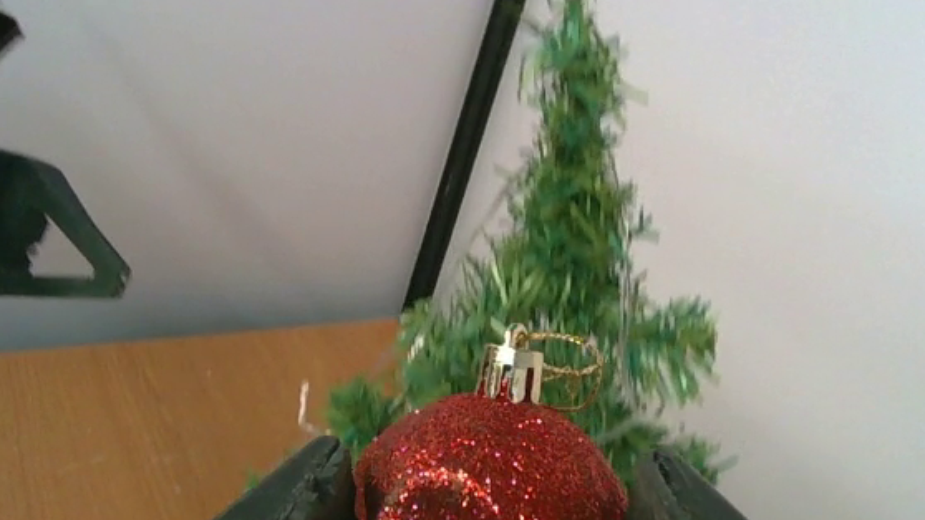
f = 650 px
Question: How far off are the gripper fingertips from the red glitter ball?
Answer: Around 1.2 centimeters.

